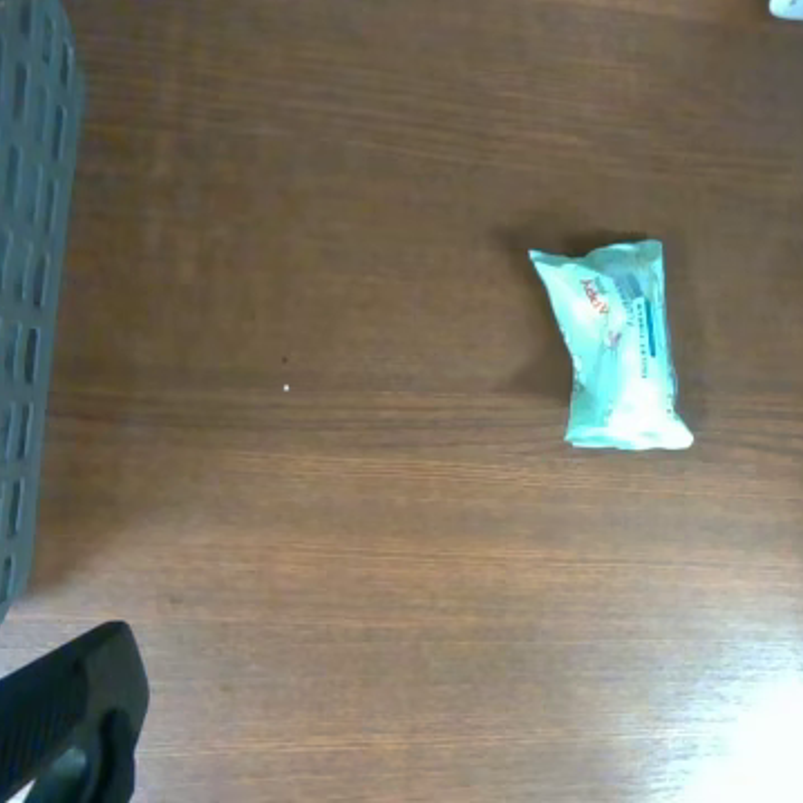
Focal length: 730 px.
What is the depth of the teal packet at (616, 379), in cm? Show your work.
Real size ≈ 11.2 cm
Edges: (596, 252), (628, 448)
Size in pixels = √((628 − 596)² + (448 − 252)²) = 199 px
Depth = focal length × real size / size in pixels = 730 × 11.2 / 199 = 41.1 cm
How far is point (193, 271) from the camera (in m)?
0.410
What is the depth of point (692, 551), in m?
0.442
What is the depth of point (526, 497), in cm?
43.0
